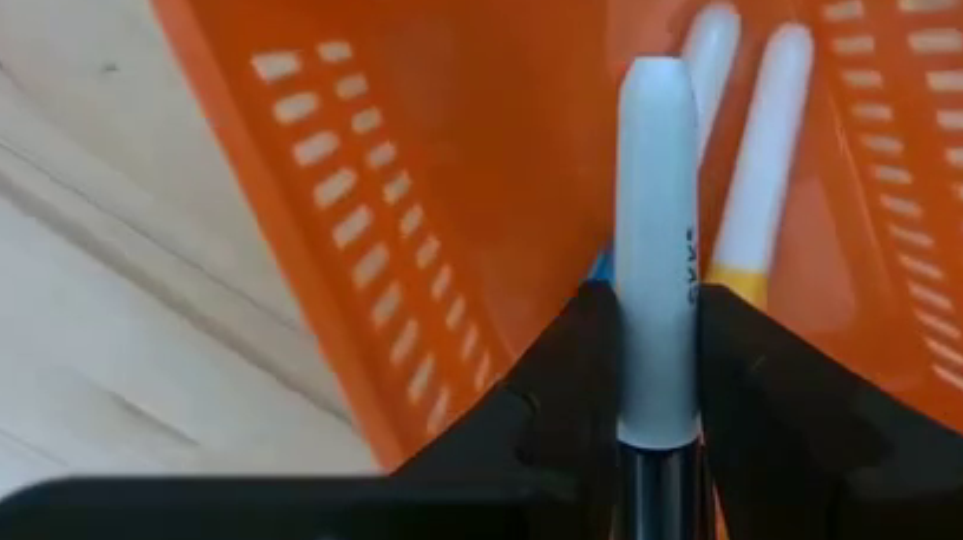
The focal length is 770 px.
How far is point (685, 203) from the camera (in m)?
0.102
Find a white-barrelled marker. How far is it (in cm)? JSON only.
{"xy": [659, 112], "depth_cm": 10.2}
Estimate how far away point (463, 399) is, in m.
0.146
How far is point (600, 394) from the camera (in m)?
0.074
